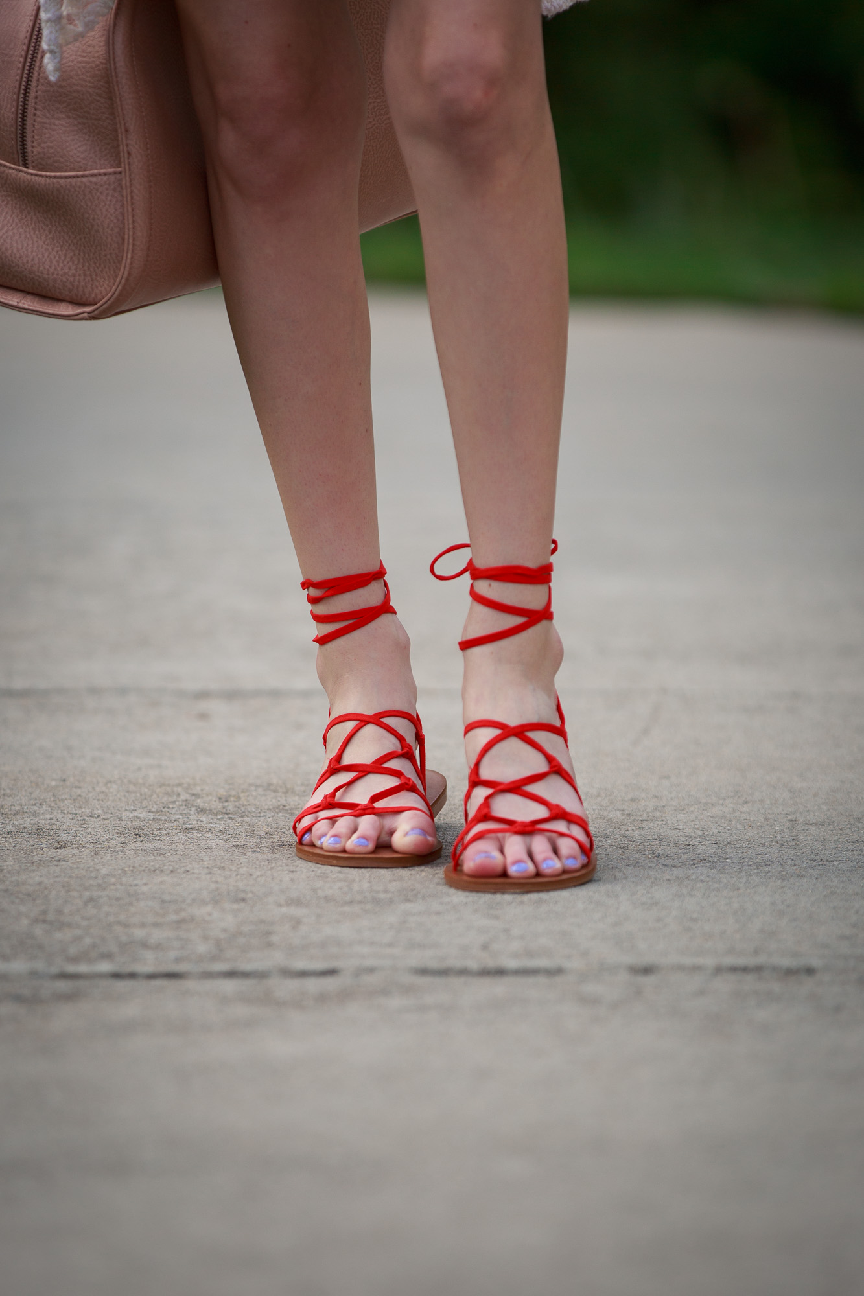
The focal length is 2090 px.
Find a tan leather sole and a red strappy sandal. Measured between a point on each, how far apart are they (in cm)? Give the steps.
Tan leather sole: at (384, 851), depth ≈ 127.1 cm
Red strappy sandal: at (523, 735), depth ≈ 125.6 cm
Offset in the image plane ≈ 11.0 cm
Depth offset = 127.1 − 125.6 = 1.5 cm
Total distance = √(offset in the image plane² + depth offset²) = √(11.0² + 1.5²) = 11.1 cm
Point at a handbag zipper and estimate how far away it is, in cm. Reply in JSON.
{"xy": [28, 91], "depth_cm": 123.9}
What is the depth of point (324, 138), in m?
1.288
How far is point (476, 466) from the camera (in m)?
1.257
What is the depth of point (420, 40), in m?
1.201
